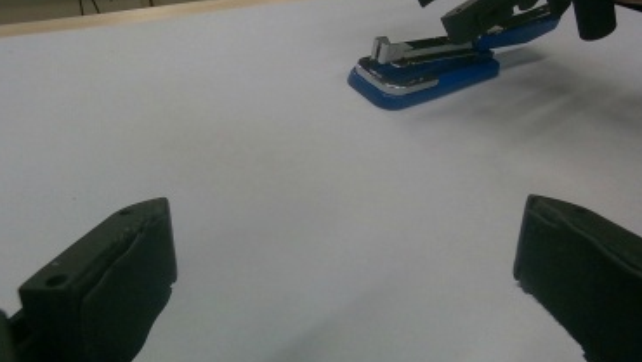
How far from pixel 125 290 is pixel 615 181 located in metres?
0.28

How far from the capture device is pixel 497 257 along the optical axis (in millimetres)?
189

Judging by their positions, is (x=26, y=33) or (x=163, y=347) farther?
(x=26, y=33)

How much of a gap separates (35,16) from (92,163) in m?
1.28

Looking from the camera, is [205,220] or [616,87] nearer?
[205,220]

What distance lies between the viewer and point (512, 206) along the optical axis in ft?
0.71

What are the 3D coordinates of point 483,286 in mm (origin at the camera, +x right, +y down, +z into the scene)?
(75, 49, 175)

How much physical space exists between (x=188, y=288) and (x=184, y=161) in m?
0.09

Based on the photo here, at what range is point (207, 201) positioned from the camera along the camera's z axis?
0.650 ft

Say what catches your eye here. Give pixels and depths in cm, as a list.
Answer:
- stapler (425, 71): 29.5 cm

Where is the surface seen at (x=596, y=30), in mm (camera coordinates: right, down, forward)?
(205, -113, 290)

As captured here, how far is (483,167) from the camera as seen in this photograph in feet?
0.79

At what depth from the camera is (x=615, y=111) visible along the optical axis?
30.7 centimetres

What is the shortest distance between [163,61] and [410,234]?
24.2cm

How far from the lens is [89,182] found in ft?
0.66

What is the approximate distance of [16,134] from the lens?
8.83 inches

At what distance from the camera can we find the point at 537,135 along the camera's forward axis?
271 mm

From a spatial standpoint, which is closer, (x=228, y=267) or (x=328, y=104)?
(x=228, y=267)
